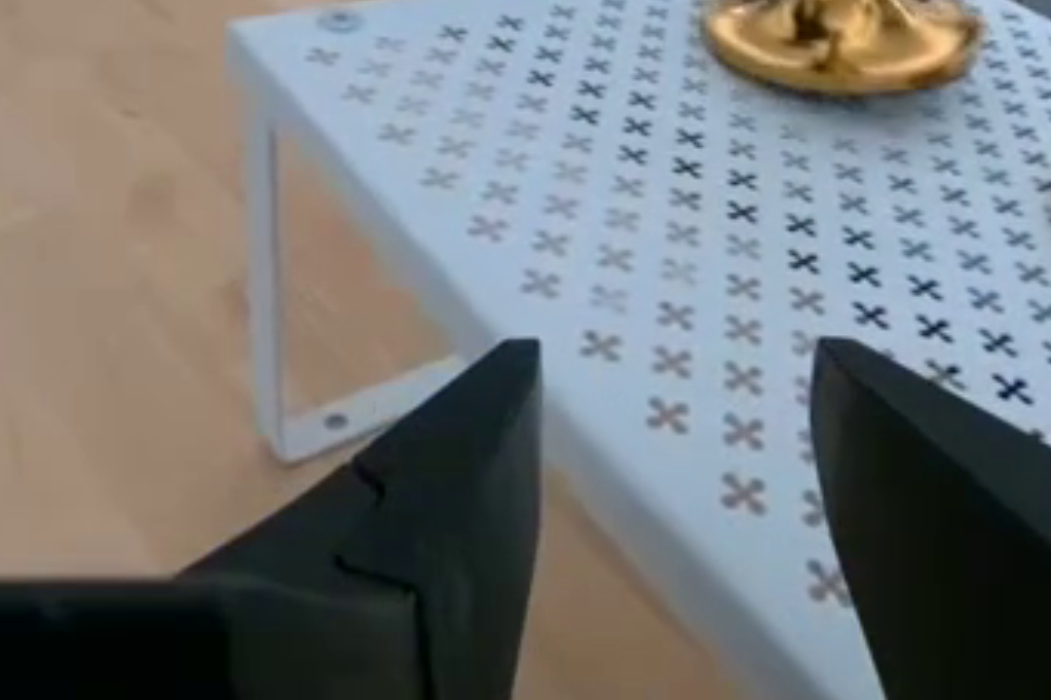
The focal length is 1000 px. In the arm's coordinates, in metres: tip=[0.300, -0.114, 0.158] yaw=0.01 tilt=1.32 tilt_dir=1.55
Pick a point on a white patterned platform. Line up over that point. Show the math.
White patterned platform: pixel (636, 211)
Going straight down, the gripper lands at: (622, 591)
Gap right in the picture ≈ 0.004 m
Gap up in the picture ≈ 0.074 m
Picture right, in the arm's axes = (cos(yaw), sin(yaw)) = (cos(0.01), sin(0.01)) = (1.000, 0.010)
Picture up, in the arm's axes = (-sin(yaw), cos(yaw)) = (-0.010, 1.000)
Move = gap right · picture right + gap up · picture up = 0.004 · (1.000, 0.010) + 0.074 · (-0.010, 1.000) = (0.003, 0.074) m
Target = tip + move = (0.300, -0.114) + (0.003, 0.074) = (0.303, -0.040) m
Length of the move = √(0.003² + 0.074²) = 0.074 m
Lined up before the move (within 0.02 m)? 0.074 ≥ 0.02, so no
